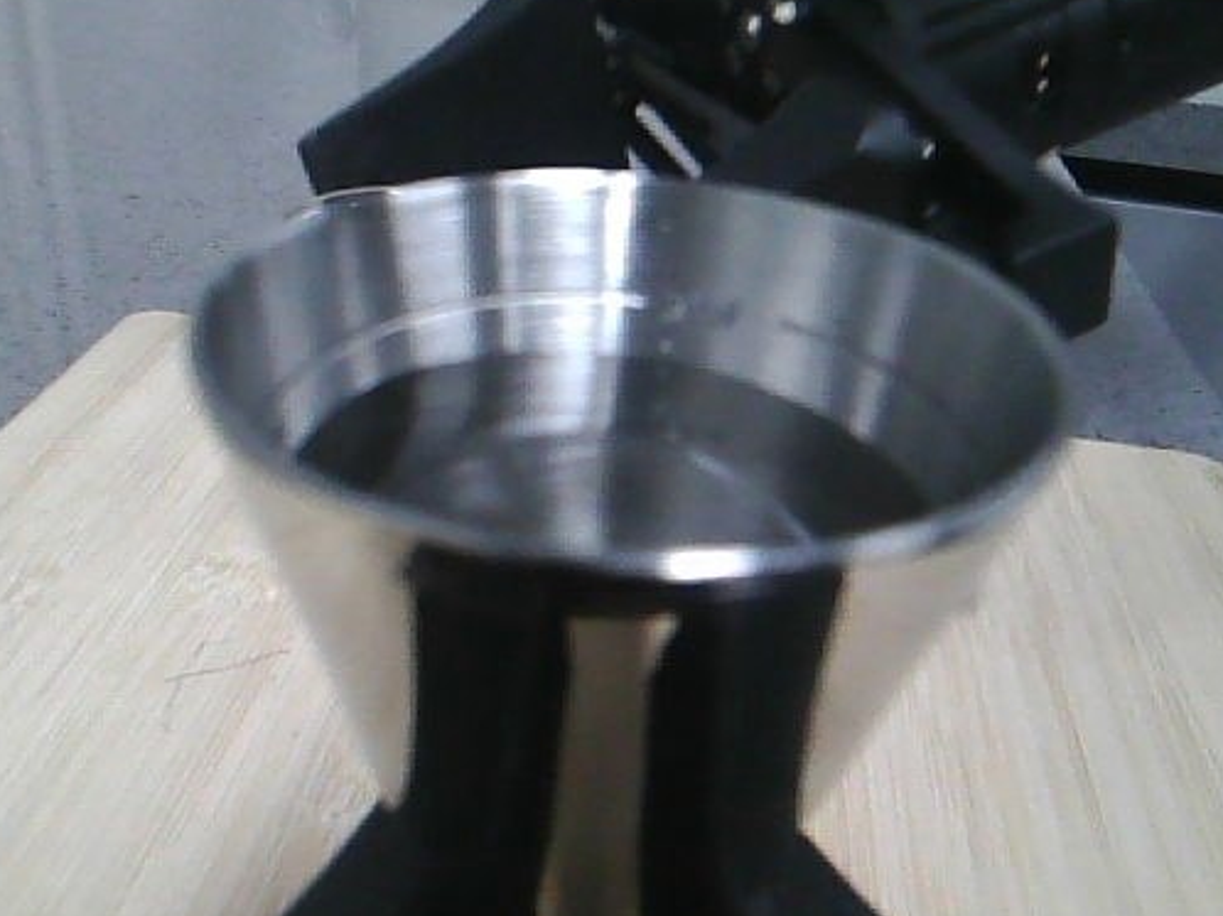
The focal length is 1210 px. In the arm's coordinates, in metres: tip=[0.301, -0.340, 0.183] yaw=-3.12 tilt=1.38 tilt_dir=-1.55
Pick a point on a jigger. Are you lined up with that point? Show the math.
Jigger: pixel (627, 394)
Going straight down, the gripper lands at: (574, 808)
Error right in the image: about 0.001 m
Error up in the image: about -0.006 m (measured in the arm's xy plane; from this camera angle, the point appears above the landing spot)
Image right, in the arm's axes = (cos(yaw), sin(yaw)) = (cos(-3.12), sin(-3.12)) = (-1.000, -0.022)
Image up, in the arm's axes = (-sin(yaw), cos(yaw)) = (0.022, -1.000)
Move = error right * image right + error up * image up = 0.001 * (-1.000, -0.022) + (-0.006) * (0.022, -1.000) = (-0.001, 0.006) m
Target = tip + move = (0.301, -0.340) + (-0.001, 0.006) = (0.300, -0.334) m
Length of the move = sqrt((-0.001)^2 + 0.006^2) = 0.006 m
Lined up (within 0.02 m)? 0.006 < 0.02, so yes
